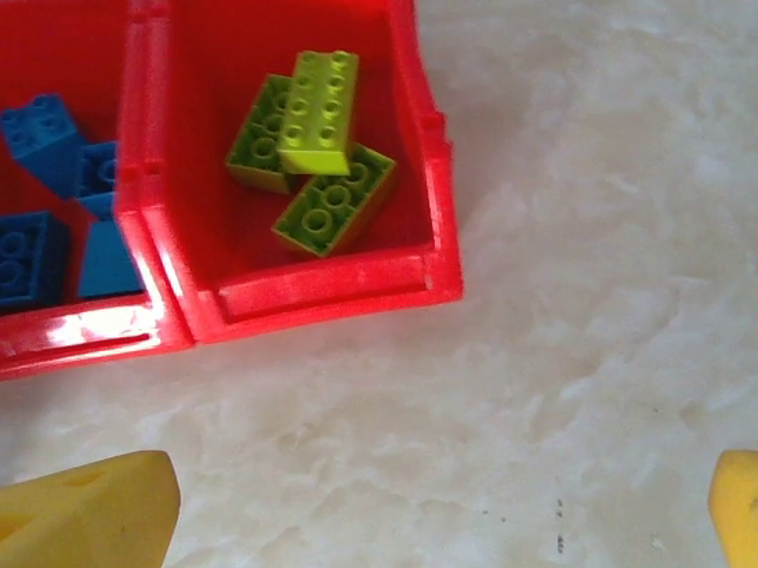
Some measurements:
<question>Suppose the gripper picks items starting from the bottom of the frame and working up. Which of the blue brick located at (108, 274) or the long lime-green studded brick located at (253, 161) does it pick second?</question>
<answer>the long lime-green studded brick</answer>
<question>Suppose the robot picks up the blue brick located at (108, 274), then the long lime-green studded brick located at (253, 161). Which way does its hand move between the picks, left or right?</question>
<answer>right</answer>
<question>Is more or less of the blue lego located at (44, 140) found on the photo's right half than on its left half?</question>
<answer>less</answer>
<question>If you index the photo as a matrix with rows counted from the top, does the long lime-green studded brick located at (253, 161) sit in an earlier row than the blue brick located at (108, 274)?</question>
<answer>yes</answer>
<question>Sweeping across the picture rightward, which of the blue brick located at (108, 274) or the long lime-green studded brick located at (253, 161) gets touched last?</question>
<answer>the long lime-green studded brick</answer>
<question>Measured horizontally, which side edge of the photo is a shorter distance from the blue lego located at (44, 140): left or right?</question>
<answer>left</answer>
